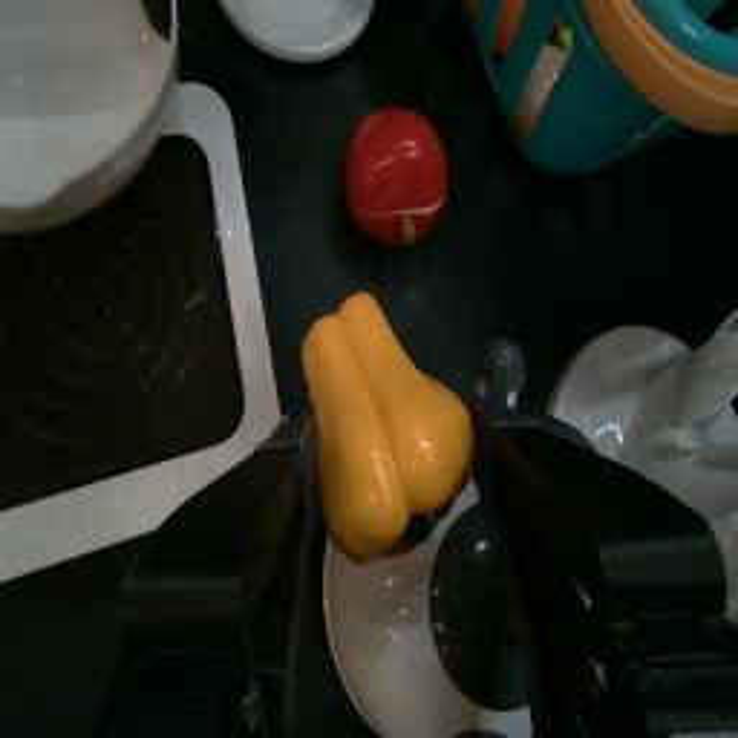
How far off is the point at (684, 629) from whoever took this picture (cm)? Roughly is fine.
approximately 7 centimetres

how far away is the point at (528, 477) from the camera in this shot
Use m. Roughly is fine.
approximately 0.10 metres

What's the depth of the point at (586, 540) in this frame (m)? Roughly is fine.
approximately 0.08 metres

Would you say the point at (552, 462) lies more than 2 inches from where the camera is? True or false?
true

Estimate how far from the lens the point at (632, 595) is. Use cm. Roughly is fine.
approximately 7 centimetres

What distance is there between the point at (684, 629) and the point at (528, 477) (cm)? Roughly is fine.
approximately 3 centimetres

